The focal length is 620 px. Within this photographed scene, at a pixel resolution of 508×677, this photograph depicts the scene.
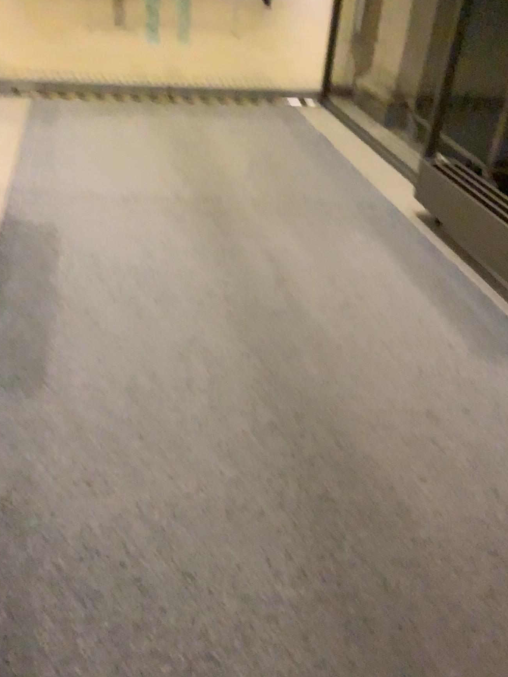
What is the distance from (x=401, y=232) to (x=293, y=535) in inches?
84.0

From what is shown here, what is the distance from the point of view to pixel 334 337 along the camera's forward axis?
2442 millimetres

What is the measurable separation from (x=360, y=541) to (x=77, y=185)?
273cm

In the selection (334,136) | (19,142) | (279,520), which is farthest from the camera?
(334,136)

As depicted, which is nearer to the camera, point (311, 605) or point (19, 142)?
point (311, 605)

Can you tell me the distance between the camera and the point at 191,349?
7.58ft

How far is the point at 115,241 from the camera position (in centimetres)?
301

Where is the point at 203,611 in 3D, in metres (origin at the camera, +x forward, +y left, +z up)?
(1.45, 0.12, -0.63)

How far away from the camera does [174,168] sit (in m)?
3.96

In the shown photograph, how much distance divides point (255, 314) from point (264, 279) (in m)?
0.31

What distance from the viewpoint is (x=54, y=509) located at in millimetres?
1648

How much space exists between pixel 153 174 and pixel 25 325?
5.88 ft

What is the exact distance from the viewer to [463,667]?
1.38 meters

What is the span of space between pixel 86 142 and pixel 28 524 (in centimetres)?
327

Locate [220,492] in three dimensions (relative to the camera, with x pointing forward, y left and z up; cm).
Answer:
(174, 9, -43)

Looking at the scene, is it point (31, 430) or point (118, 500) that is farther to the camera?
point (31, 430)

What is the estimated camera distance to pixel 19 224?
3.08 m

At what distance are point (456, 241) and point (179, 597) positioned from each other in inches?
92.2

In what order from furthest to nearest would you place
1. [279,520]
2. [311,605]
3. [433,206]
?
[433,206] > [279,520] > [311,605]

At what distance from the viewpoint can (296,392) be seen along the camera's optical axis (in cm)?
214

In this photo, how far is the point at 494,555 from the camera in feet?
5.38

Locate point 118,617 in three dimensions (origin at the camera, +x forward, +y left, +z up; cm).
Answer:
(142, 31, -63)

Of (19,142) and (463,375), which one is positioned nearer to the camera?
(463,375)
